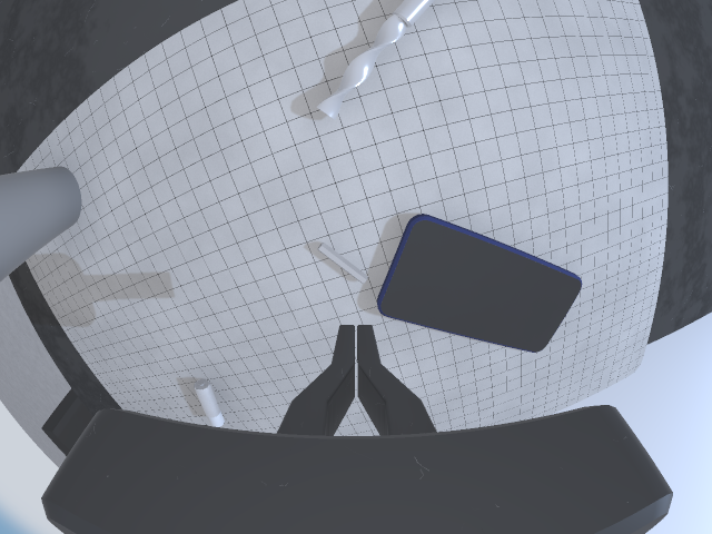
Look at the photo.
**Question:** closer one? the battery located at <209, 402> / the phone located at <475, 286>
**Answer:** The closer one is the phone.

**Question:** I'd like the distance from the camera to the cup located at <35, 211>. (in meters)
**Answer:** Roughly 0.126 m.

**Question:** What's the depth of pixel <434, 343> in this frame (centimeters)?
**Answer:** Maybe 22.5 cm.

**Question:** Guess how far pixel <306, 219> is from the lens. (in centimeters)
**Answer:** Roughly 18.6 cm.

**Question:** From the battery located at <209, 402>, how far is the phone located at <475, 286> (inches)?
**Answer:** Roughly 8.9 in.

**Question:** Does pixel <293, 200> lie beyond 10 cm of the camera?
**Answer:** yes

